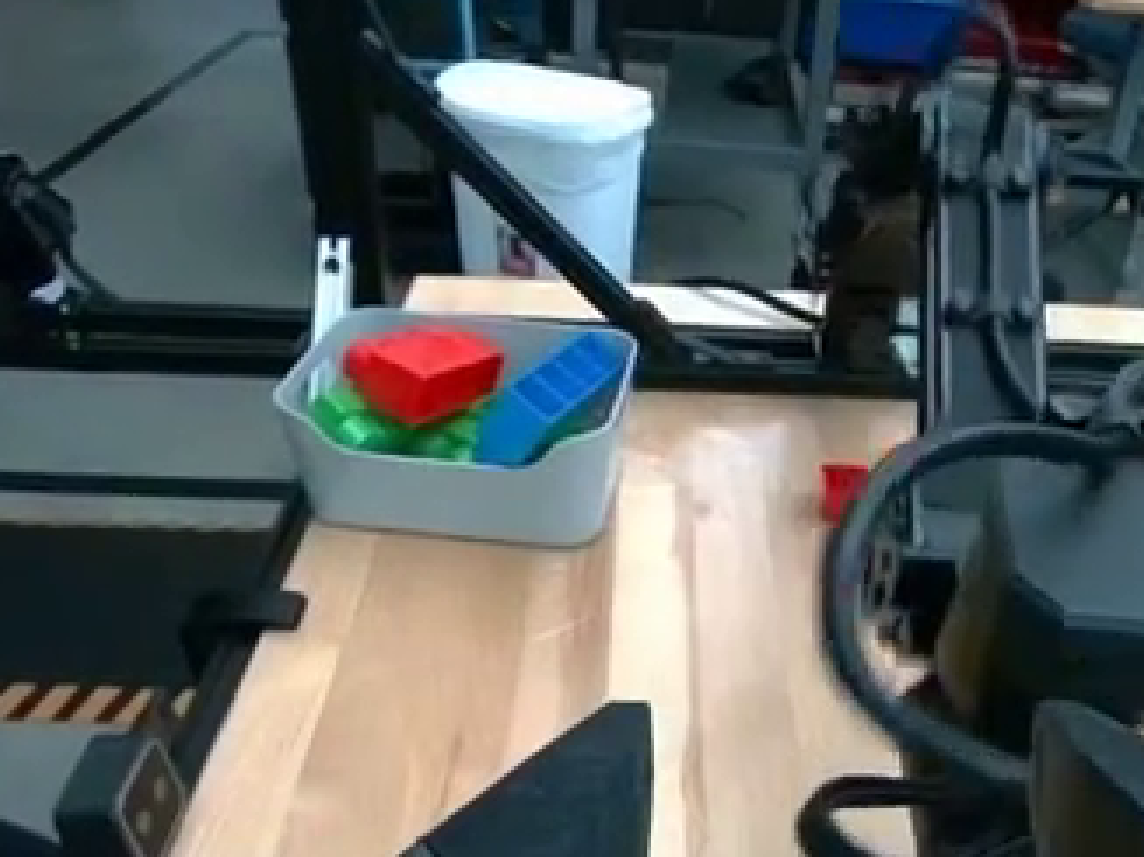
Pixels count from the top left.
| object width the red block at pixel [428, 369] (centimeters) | 9 |
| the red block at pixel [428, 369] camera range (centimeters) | 66 |
